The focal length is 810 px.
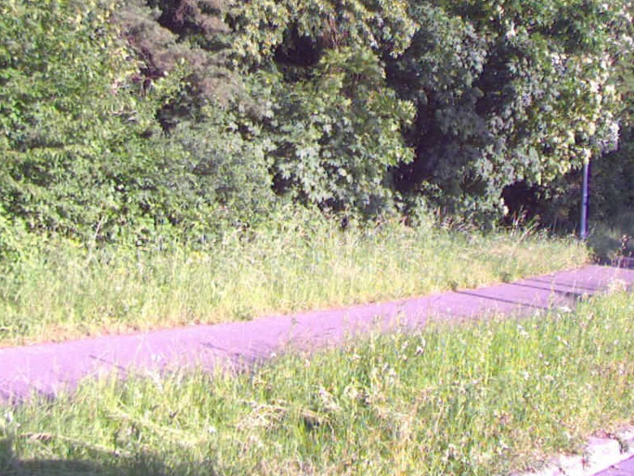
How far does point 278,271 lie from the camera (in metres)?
10.9

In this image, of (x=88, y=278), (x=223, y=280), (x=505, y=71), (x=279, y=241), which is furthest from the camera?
(x=505, y=71)

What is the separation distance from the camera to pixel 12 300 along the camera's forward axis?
8.08 meters

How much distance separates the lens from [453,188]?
17627 millimetres

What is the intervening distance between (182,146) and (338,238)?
2.75 meters

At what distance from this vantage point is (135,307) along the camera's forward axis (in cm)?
840

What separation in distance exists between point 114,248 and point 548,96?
10971 mm

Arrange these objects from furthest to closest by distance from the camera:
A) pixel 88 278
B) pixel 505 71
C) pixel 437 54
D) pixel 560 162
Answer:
pixel 560 162 → pixel 505 71 → pixel 437 54 → pixel 88 278

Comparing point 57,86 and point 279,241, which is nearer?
point 57,86

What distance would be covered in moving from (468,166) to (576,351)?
10.8m

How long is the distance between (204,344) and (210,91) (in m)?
6.97

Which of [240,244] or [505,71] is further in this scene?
[505,71]

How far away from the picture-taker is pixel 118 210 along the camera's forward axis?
10530 millimetres

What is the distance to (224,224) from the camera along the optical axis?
36.7 ft

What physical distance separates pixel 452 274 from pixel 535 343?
6875 mm

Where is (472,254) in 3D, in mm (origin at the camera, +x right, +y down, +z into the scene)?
(2852, 290, 15194)

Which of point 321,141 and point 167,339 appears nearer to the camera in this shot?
point 167,339

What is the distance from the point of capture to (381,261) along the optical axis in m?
12.8

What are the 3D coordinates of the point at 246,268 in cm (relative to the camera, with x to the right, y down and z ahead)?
(-95, 39, 1066)

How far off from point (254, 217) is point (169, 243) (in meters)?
1.81

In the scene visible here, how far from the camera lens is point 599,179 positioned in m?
25.8

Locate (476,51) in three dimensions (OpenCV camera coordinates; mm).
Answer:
(3273, -3723, 16977)

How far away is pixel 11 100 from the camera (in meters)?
8.80
